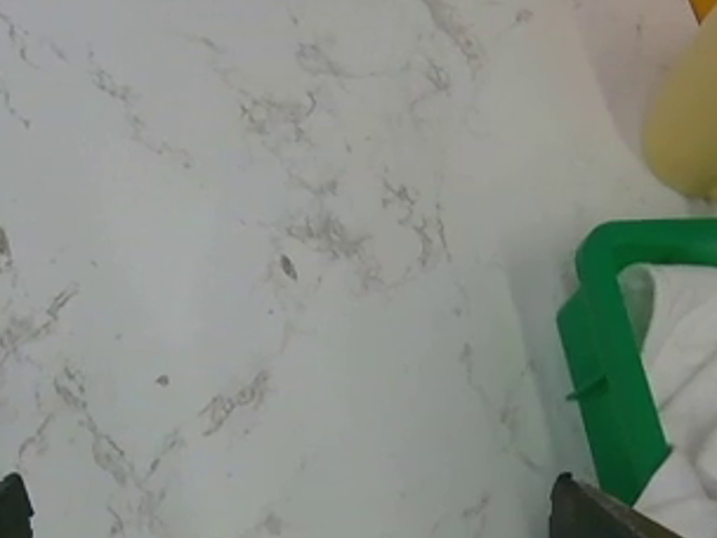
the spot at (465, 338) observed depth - 17 in.
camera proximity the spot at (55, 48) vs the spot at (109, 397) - The spot at (109, 397).
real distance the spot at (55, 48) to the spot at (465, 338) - 10 in.
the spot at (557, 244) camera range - 19 in.
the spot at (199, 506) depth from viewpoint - 14 in.
